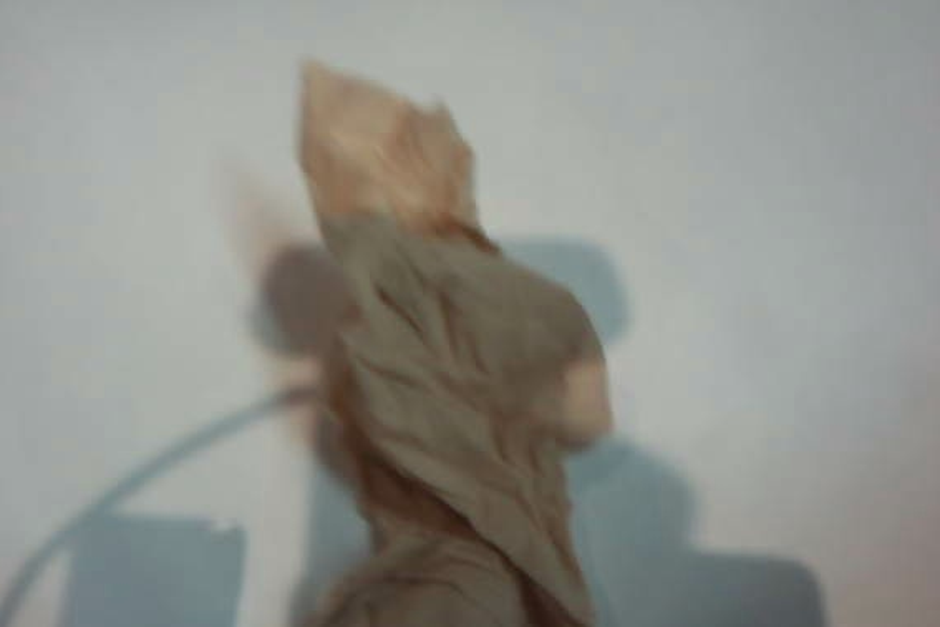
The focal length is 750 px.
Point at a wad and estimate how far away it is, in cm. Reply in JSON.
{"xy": [450, 496], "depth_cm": 14.2}
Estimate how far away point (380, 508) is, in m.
0.156
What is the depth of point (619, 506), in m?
0.162
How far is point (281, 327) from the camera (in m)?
0.178
